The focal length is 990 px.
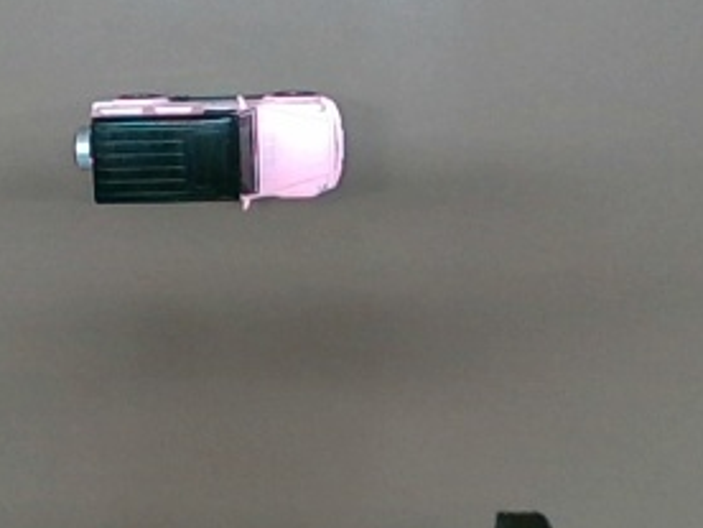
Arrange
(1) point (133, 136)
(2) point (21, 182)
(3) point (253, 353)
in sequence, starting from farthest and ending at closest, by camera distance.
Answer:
1. (3) point (253, 353)
2. (2) point (21, 182)
3. (1) point (133, 136)

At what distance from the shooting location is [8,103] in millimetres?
495

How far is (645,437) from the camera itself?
57.2cm

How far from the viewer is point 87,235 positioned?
519 millimetres

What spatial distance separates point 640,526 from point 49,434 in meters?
0.336

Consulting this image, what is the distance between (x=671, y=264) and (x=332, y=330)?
0.603 ft

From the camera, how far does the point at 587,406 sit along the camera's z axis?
56.4 centimetres

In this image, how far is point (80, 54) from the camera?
0.490 m

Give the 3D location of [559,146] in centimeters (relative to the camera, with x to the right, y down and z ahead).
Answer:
(10.7, -6.2, 52.0)

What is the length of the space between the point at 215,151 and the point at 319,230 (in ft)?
0.415

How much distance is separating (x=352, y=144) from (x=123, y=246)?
0.134m

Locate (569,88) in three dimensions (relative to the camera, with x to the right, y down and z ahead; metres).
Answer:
(0.111, -0.091, 0.511)

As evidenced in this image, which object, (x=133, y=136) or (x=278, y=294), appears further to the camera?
(x=278, y=294)

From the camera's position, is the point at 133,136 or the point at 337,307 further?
the point at 337,307

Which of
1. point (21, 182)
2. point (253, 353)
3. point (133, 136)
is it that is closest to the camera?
point (133, 136)

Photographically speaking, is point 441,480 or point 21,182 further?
point 441,480

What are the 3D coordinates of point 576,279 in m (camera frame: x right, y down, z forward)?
(0.119, 0.007, 0.542)

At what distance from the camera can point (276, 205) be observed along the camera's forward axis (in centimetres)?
52.1

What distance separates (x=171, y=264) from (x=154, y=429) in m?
0.097

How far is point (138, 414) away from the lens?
55.1cm

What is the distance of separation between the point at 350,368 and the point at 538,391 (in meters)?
0.104

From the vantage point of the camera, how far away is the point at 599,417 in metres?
0.567

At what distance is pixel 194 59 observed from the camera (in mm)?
495
